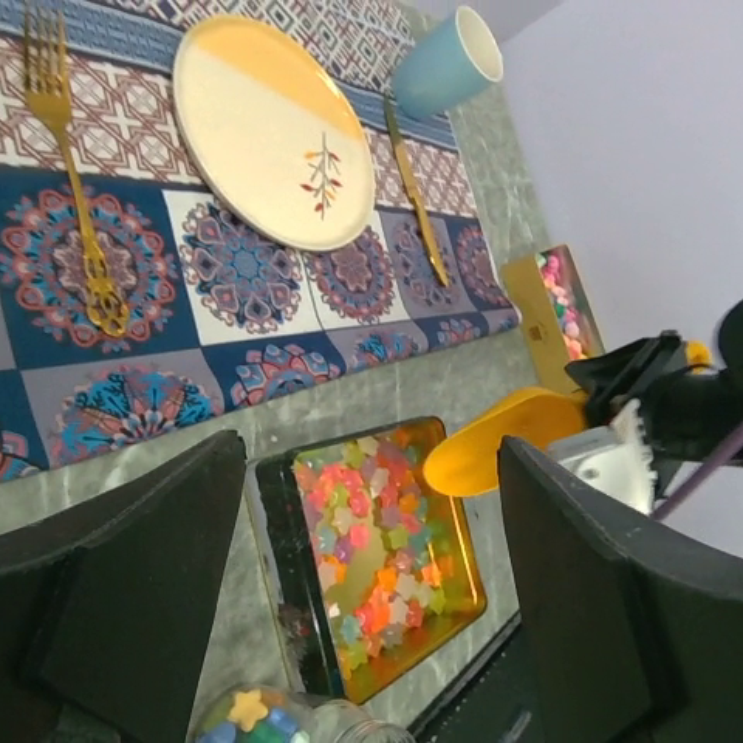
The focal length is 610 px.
left or right to line up w/ the tray near (356, 537)? Tell me briefly. -> Left, I think.
How far does the gold fork near (47, 76) sit from the gripper fingertips? Tell me briefly. -> The fingertips are 37.7cm from the gold fork near (47, 76).
Along the tool's pointing axis, how far past the tip is the yellow scoop near (542, 417)? Tell me briefly. -> Roughly 18.0cm ahead of the tips.
Exercise: find the lateral displacement from the fingertips to the yellow scoop near (542, 417). Tell me briefly. -> Best guess: 11.2cm right.
What's the approach-axis offset to the tray near (356, 537) from the fingertips? Tell me briefly. -> 12.3cm in the pointing direction.
